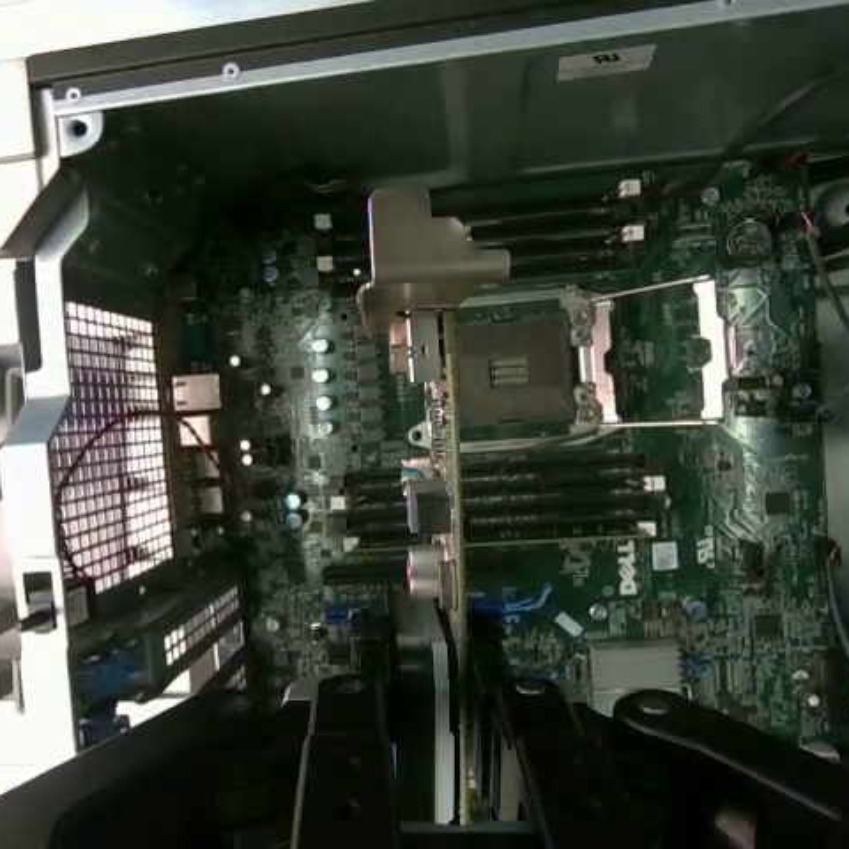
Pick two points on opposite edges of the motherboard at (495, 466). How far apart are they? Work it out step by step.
True span ≈ 30.4 cm
Edges: (187, 482), (820, 450)
Span in the image = √((820 − 187)² + (482 − 450)²) = 634 px
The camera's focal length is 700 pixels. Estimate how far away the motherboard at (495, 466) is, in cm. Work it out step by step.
Distance from the camera = focal length × true span ÷ span in the image = 700 × 30.4 ÷ 634 = 33.6 cm
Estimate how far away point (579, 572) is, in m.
0.340
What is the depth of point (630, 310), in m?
0.331
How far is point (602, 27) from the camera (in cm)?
18.8
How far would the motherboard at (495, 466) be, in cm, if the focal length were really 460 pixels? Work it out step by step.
Distance from the camera = focal length × true span ÷ span in the image = 460 × 30.4 ÷ 634 = 22.1 cm
